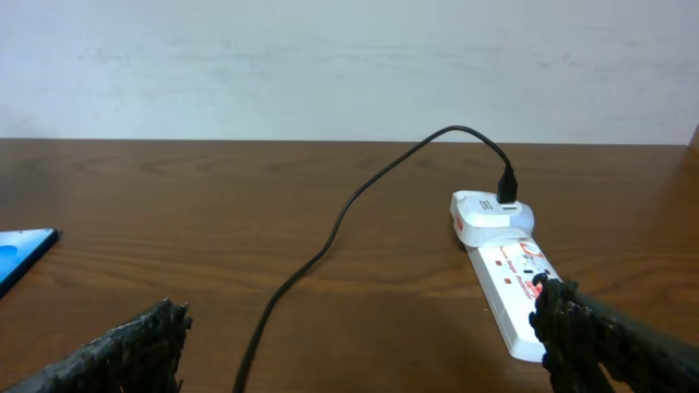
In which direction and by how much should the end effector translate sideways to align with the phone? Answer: 13.2 inches to the left
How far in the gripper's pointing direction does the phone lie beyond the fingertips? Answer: 9.3 inches
